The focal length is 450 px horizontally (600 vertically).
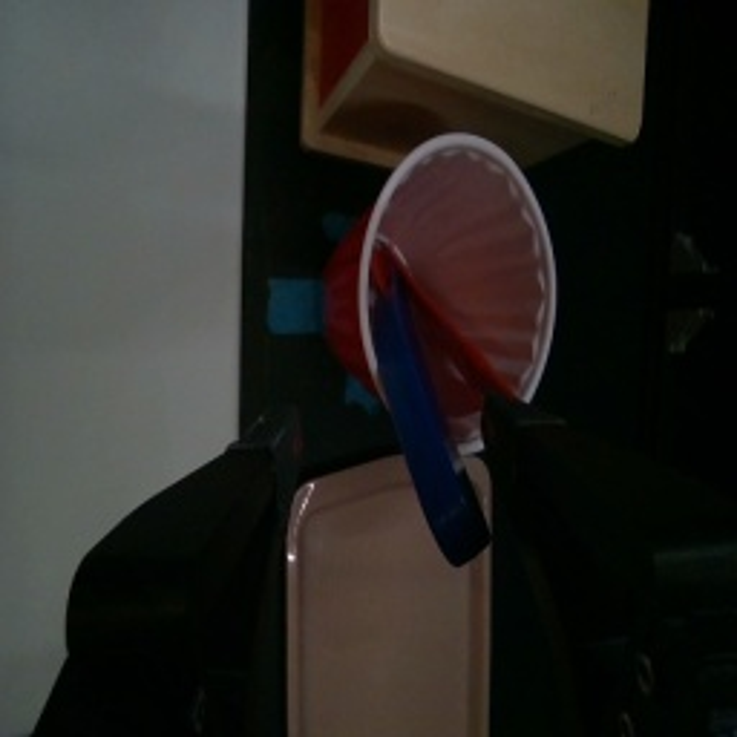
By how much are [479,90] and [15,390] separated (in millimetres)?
231

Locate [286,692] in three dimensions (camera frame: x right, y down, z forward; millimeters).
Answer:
(-52, 151, 277)

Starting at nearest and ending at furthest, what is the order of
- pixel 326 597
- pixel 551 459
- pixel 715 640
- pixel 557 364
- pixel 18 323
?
pixel 715 640
pixel 551 459
pixel 18 323
pixel 326 597
pixel 557 364

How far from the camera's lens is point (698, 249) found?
386 mm

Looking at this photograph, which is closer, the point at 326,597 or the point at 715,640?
the point at 715,640

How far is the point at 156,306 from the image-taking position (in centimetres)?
23.0

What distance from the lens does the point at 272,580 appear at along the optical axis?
0.376ft

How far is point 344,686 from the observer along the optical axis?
0.960 ft

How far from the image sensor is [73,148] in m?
0.214

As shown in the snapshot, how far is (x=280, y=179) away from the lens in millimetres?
264

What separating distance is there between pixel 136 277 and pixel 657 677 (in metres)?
0.236

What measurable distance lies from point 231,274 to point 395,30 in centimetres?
12.8

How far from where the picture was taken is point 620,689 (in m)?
0.082

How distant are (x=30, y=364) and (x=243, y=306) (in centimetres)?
10.2

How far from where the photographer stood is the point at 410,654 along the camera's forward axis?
313 millimetres

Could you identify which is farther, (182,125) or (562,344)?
(562,344)

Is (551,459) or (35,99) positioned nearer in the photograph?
(551,459)

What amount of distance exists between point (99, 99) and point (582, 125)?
0.234 meters

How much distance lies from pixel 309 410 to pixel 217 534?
0.195 m

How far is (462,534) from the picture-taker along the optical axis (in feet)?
0.461

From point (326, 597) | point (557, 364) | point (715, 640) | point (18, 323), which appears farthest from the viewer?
point (557, 364)

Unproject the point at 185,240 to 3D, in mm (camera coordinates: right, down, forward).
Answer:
(-97, -49, 235)

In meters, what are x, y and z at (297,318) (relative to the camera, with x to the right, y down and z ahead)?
(-0.043, -0.021, 0.270)
